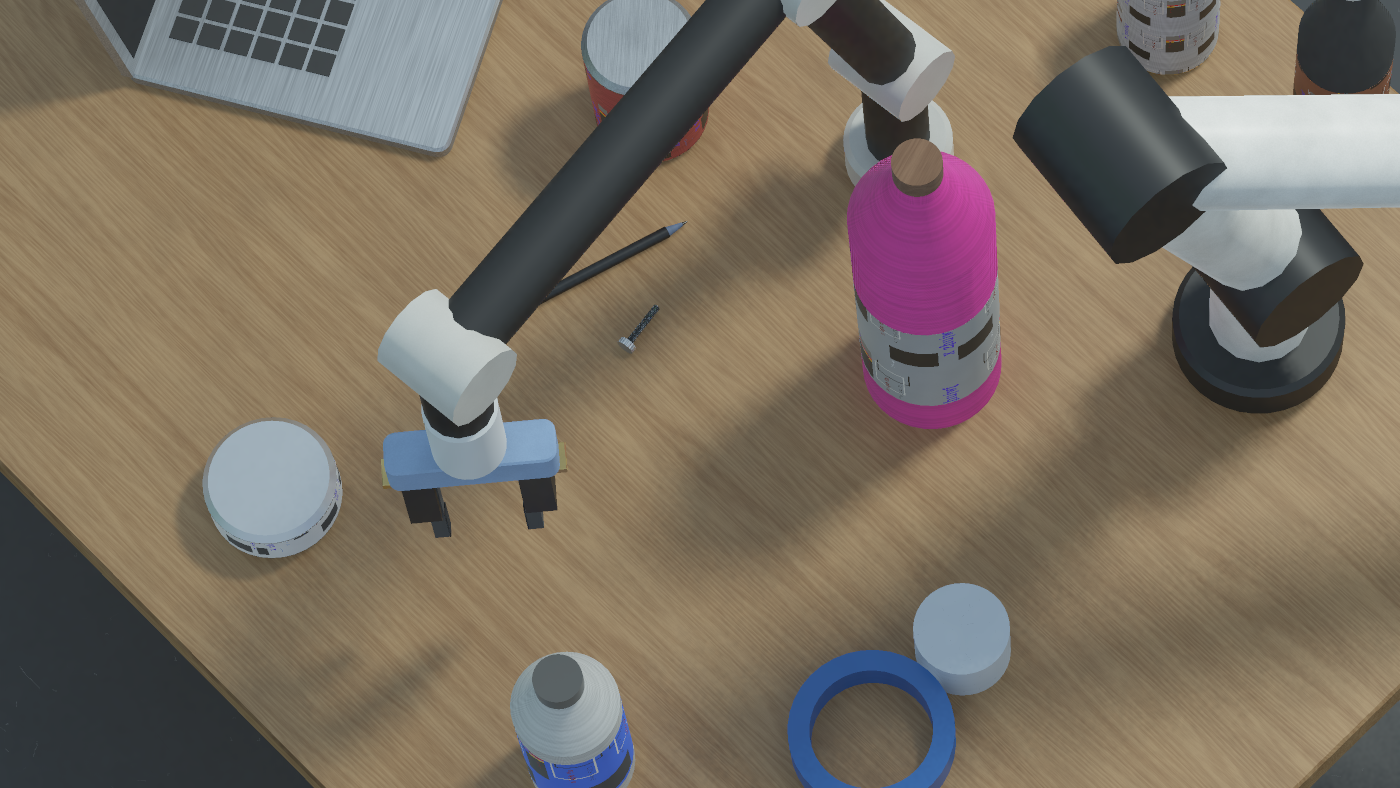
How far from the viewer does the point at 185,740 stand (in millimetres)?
3855

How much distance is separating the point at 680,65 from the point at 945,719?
48.8cm

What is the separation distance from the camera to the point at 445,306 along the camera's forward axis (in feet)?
9.485

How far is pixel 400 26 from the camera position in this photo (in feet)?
11.071

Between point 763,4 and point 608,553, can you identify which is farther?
point 608,553

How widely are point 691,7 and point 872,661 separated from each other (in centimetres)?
47.7

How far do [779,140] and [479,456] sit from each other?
44.4 centimetres

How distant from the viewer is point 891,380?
319.9cm

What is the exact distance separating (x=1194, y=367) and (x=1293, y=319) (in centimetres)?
11.5

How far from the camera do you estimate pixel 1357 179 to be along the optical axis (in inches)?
112.61

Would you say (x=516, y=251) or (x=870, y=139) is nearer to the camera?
(x=516, y=251)

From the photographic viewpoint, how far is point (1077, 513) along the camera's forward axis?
3.228m

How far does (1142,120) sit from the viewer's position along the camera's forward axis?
2816 millimetres

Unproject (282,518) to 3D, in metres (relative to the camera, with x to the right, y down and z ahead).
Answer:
(-0.261, 0.078, 3.227)

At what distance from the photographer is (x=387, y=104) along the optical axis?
132.05 inches

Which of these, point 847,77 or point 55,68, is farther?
point 55,68

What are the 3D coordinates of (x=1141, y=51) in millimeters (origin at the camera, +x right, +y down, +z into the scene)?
(283, -220, 3311)
